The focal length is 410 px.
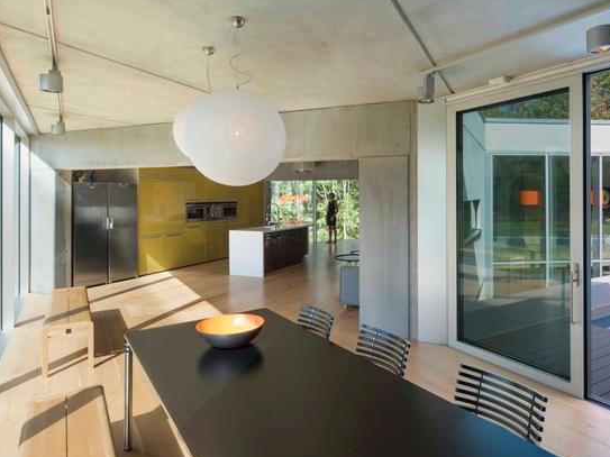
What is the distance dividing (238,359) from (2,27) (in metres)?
2.53

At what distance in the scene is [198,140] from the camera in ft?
5.95

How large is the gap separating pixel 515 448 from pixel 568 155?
2617 millimetres

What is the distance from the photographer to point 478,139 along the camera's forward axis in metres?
3.93

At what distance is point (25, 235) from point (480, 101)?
7.24 m

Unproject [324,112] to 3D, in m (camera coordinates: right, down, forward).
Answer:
(0.25, -1.39, 4.81)

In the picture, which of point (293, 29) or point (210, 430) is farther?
point (293, 29)

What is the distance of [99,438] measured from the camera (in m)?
2.08

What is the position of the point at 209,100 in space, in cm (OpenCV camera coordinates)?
(-41, -57, 185)

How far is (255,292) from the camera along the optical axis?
24.1ft

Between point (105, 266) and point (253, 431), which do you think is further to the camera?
point (105, 266)

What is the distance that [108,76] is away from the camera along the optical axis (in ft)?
12.5

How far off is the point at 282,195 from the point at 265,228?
15.3ft

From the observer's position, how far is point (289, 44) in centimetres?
280

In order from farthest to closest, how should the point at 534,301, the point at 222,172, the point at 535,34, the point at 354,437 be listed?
1. the point at 534,301
2. the point at 535,34
3. the point at 222,172
4. the point at 354,437

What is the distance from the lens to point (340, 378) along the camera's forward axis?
188cm

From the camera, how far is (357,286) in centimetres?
606

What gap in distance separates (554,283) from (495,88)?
5.98 ft

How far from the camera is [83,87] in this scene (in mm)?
4173

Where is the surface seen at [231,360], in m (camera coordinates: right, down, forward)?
(-0.35, 0.67, 2.18)

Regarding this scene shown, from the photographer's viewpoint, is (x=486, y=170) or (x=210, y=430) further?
(x=486, y=170)

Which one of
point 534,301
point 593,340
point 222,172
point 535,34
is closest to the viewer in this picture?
point 222,172

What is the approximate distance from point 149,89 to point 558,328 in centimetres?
438
